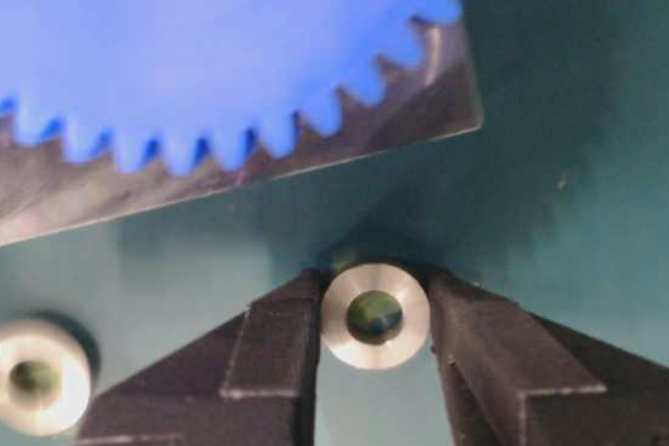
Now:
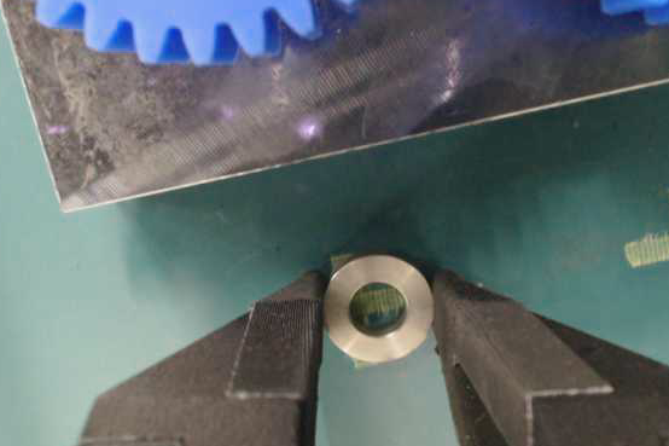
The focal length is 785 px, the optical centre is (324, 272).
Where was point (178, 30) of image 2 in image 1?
moved
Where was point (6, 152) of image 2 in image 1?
out of view
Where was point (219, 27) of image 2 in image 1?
moved
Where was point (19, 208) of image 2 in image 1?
out of view
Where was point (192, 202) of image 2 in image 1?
out of view
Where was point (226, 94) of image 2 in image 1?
out of view
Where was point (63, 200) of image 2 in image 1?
out of view
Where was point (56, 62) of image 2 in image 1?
out of view
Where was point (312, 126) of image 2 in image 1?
out of view
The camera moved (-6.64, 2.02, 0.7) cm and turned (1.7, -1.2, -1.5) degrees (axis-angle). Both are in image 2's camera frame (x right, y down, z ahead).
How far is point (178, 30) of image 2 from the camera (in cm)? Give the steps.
Match in image 1: it moved, so can't triangulate
Estimated depth ≈ 9.8 cm
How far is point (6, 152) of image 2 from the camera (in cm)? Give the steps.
Match in image 1: out of view, so can't triangulate
Estimated depth ≈ 16.7 cm
